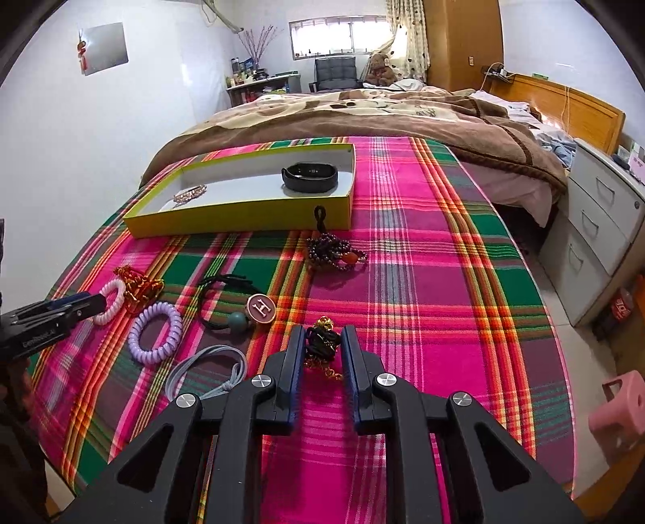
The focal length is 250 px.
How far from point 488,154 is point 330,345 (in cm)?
79.8

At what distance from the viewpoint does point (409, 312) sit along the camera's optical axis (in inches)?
5.80

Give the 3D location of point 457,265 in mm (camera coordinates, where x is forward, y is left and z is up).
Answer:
(168, -104, 4)

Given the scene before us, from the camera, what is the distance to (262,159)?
316 mm

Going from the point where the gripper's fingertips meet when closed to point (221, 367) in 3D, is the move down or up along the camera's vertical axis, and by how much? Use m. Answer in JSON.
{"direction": "down", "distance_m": 0.022}

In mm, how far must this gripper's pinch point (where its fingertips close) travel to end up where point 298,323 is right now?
27

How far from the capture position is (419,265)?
174 mm

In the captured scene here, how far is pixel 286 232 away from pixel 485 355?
0.183 m

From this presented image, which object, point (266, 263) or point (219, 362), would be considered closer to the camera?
point (219, 362)

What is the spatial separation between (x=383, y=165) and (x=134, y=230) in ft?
1.104

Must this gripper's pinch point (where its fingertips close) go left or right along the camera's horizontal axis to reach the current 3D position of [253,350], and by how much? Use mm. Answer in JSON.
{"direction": "left", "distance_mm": 42}

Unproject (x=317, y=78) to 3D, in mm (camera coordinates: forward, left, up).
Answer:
(2129, 31, 2106)

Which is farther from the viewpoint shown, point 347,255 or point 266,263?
point 266,263

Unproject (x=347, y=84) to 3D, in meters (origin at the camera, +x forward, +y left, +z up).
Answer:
(2.049, -0.278, 1.939)

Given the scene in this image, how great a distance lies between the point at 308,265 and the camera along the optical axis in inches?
7.29

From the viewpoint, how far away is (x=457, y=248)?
180 mm

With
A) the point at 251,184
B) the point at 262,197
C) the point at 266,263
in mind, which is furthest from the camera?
the point at 251,184

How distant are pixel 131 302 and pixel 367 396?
0.200 m

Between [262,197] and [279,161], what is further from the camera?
[279,161]

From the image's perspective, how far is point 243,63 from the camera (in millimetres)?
2041

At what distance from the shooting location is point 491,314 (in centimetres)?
13.5

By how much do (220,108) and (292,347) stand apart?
109.36 inches

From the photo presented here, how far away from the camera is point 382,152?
0.340 metres

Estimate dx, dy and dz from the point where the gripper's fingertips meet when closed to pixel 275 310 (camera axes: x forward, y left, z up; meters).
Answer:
(0.026, 0.030, 0.011)

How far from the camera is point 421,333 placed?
136mm

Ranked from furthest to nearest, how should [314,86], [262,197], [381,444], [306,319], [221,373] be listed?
[314,86] → [262,197] → [306,319] → [221,373] → [381,444]

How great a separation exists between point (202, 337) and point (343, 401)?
0.325ft
